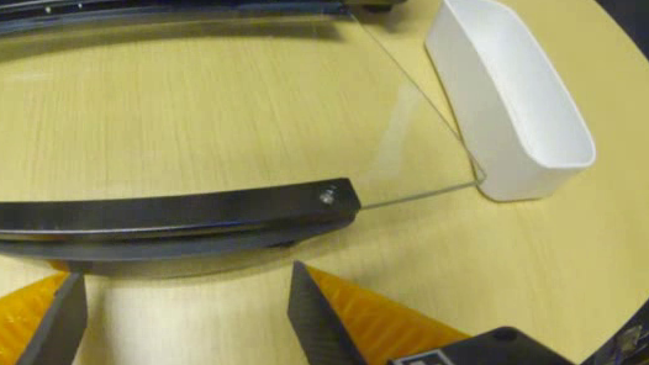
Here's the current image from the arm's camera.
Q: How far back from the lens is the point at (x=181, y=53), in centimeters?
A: The point at (x=181, y=53) sits about 20.6 centimeters away.
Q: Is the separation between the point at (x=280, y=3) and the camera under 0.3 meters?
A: yes
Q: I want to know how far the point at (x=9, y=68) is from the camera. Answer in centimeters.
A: 17.1 centimeters.
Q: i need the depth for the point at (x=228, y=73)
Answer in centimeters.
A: Somewhere near 20.8 centimeters.
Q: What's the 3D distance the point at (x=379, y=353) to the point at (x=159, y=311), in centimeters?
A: Around 9.8 centimeters.
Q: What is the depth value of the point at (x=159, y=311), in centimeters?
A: That's 15.1 centimeters.
